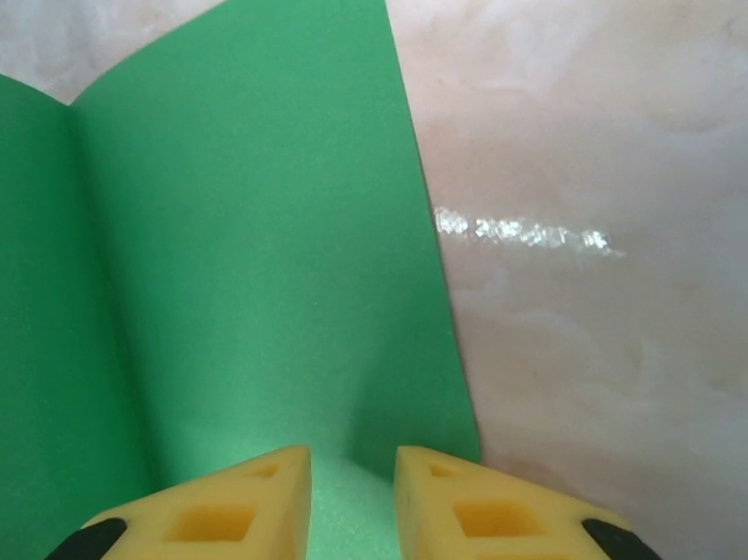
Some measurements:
Prompt: With respect to the gripper, is the creased paper seen at 243,231 located on the left or on the right? Answer in a sentence.
Response: To grasp the creased paper seen at 243,231, the jaws have to slide left.

Prompt: Looking at this wrist-camera photo, should the end effector go up or down to be pointed right at the creased paper seen at 243,231? Answer in a sentence.
Response: The gripper, to aim squarely at the creased paper seen at 243,231, must move in the image up.

Prompt: how far forward must the claw go to be level with the creased paper seen at 243,231
Answer in a sentence.
Response: Projected onto the approach axis, the distance from the fingertips to the creased paper seen at 243,231 comes to 3.4cm.

